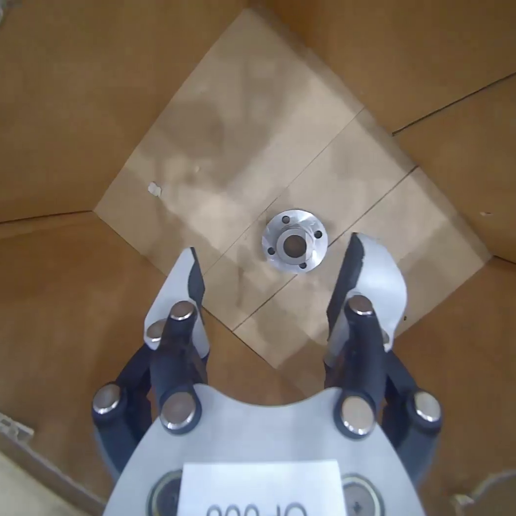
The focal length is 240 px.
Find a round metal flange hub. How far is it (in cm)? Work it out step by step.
Position in the image: (293, 238)
Endpoints: (262, 235), (327, 245)
Size in pixels = √((327 − 262)² + (245 − 235)²) = 66 px
True size ≈ 5.5 cm
Depth = focal length × true size ÷ size in pixels = 240 × 5.5 ÷ 66 = 20.0 cm
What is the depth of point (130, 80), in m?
0.138
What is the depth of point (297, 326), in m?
0.227
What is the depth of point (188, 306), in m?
0.090
